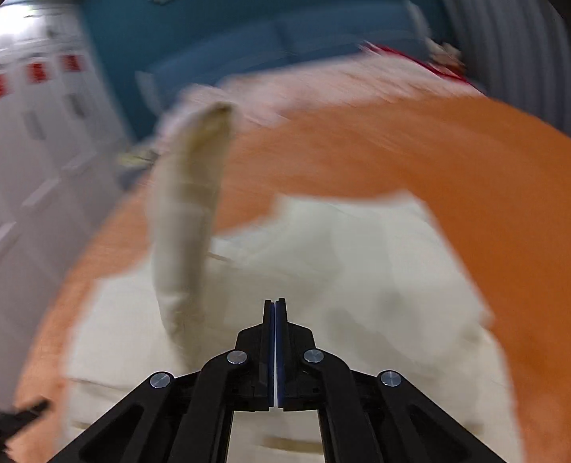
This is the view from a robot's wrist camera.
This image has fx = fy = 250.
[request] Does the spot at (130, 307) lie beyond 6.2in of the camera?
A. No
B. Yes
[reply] B
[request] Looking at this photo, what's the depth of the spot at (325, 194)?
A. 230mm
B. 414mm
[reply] B
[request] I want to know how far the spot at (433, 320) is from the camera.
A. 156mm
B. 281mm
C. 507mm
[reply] A
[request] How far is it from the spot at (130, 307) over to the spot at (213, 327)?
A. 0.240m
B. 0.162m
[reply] B
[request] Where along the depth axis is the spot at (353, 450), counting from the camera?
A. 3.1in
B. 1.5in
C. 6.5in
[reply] B
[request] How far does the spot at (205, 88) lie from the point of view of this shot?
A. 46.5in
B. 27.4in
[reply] A
